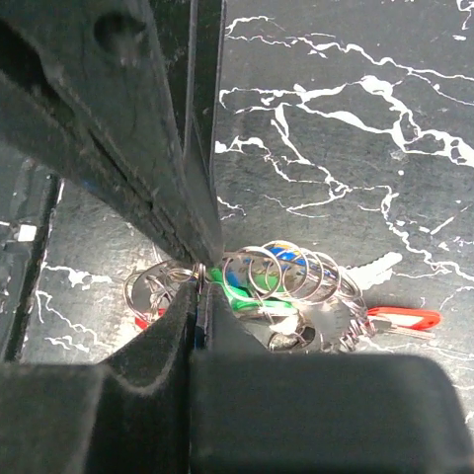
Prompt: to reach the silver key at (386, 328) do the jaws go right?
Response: yes

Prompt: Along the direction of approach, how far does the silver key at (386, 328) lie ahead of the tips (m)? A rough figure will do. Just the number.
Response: 0.04

